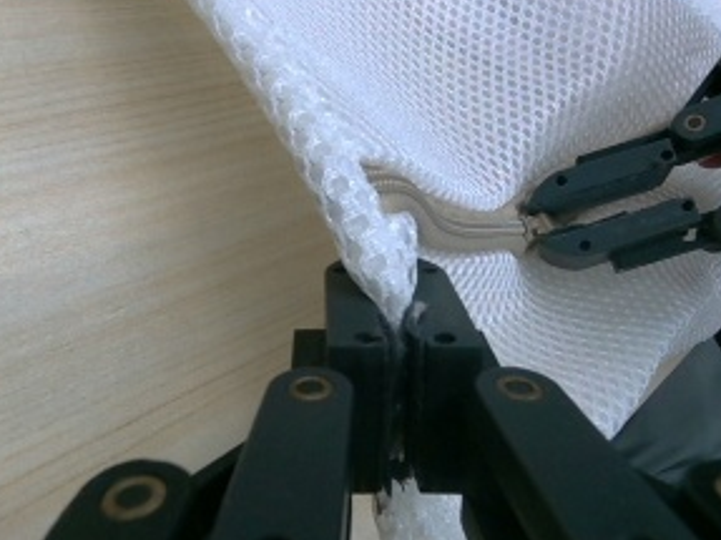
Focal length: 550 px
1. I need to know: is pixel (x=614, y=528) over 89 mm from the camera?
A) No B) Yes
A)
2. Let me know the depth of pixel (x=282, y=76).
A) 104 mm B) 63 mm
A)
3. Based on this photo, what's the distance between pixel (x=257, y=184) and pixel (x=252, y=536)?
A) 47 mm B) 118 mm C) 75 mm
B)
4. What's the depth to pixel (x=252, y=536)?
A) 83 mm B) 144 mm C) 48 mm
C)
5. the camera and pixel (x=644, y=119) more than 300 mm apart?
A) Yes B) No
B)
6. How far back from the lens is pixel (x=46, y=172)?
A) 76 mm B) 123 mm C) 29 mm D) 47 mm
B)
7. From where this photo was taken, how far away is pixel (x=257, y=184)?
A) 154 mm B) 315 mm
A)
